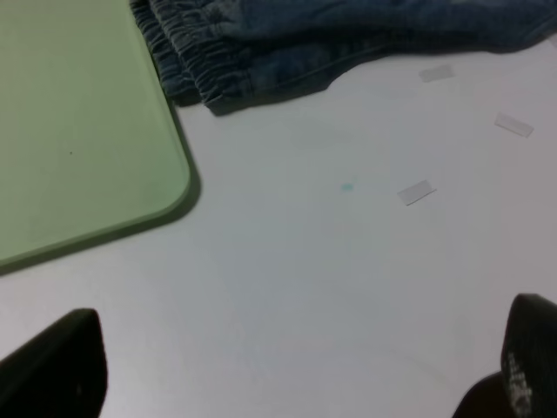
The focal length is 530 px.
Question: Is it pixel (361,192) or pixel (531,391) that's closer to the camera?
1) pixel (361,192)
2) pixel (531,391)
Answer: 2

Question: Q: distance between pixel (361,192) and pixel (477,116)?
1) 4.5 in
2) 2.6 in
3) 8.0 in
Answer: 1

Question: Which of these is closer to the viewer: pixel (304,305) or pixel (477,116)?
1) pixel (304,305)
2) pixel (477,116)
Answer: 1

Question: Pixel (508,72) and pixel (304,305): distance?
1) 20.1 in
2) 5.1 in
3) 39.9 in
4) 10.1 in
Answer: 4

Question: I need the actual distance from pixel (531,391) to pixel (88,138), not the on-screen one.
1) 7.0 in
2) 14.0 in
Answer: 2

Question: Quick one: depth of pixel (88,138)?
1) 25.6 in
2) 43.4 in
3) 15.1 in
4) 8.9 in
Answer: 3

